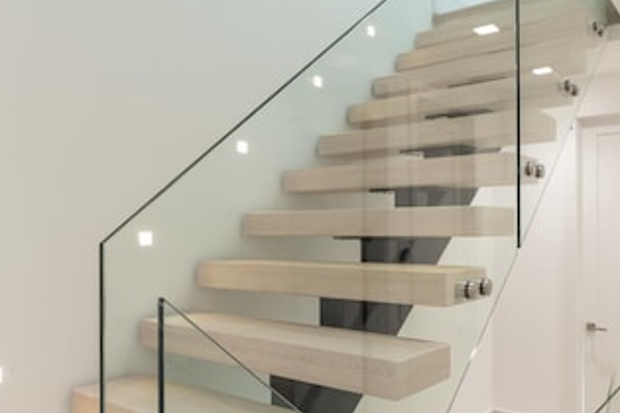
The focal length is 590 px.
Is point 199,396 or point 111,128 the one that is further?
point 111,128

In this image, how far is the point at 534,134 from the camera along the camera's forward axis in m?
2.48

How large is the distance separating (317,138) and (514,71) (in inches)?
34.8

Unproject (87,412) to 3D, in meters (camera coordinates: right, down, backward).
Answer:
(-0.76, 0.70, -1.95)

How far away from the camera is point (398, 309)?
2.11 metres

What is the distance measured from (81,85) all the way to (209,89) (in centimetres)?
64

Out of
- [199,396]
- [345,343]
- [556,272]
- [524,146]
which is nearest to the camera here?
[199,396]

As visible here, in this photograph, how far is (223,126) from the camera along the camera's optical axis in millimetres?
2690

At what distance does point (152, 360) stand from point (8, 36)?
1.17 meters

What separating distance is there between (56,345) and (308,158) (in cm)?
136

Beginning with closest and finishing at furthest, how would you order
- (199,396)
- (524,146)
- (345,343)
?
1. (199,396)
2. (345,343)
3. (524,146)

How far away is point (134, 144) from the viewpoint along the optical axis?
230 cm

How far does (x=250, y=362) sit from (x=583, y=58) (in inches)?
88.2

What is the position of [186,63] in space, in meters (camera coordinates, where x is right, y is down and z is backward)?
(-0.53, -0.60, -2.54)

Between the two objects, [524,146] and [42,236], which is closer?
[42,236]

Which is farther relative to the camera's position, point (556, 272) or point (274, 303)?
point (556, 272)

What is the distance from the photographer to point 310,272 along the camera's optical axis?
6.94 feet

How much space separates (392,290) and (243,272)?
559 mm

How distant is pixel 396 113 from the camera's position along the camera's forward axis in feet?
8.52

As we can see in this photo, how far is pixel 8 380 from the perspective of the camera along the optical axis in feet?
6.15

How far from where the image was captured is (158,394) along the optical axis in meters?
1.45

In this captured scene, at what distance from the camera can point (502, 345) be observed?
4.58m

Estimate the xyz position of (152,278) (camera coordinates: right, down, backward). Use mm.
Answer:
(-499, 229, -1841)
